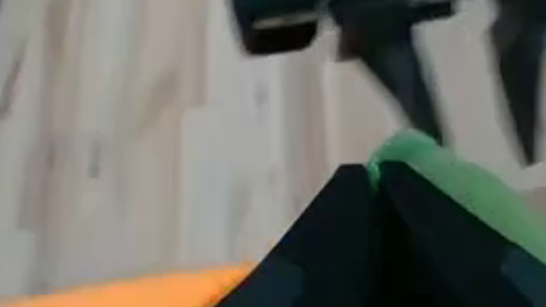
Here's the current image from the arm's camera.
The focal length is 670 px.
Please tell me the depth of point 509,272 as seen from the camera. [cm] Round it. 7
Can you tell me whether point 281,274 or point 451,96 is closer to the camera? point 281,274
What depth would a depth sensor at the camera report for point 9,206 (cm)? Round it. 61
Measured from the camera, is point 9,235 farther than point 490,117? yes
